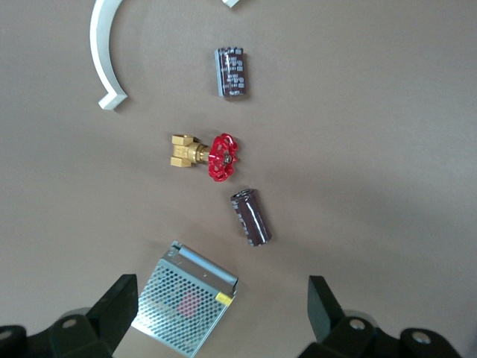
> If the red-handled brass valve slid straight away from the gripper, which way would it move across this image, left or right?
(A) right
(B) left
B
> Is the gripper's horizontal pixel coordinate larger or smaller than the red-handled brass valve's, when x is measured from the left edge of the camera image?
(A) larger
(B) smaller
A
